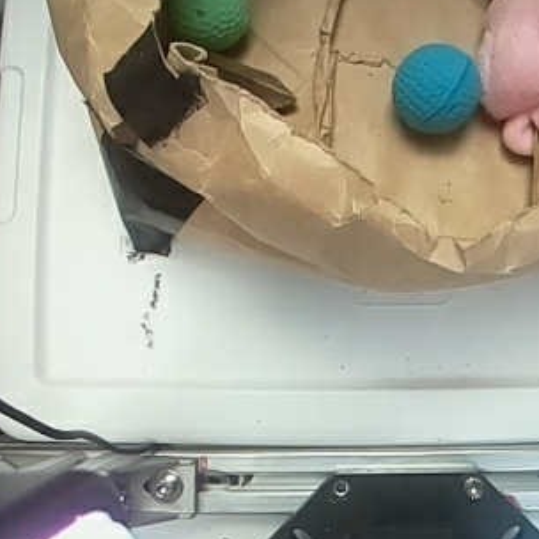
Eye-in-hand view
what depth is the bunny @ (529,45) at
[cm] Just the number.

25.3

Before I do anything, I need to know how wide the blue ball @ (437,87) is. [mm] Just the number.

40

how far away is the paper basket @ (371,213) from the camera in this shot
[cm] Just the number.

15.6

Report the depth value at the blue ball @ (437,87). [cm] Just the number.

25.4

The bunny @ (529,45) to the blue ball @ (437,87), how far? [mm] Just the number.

45

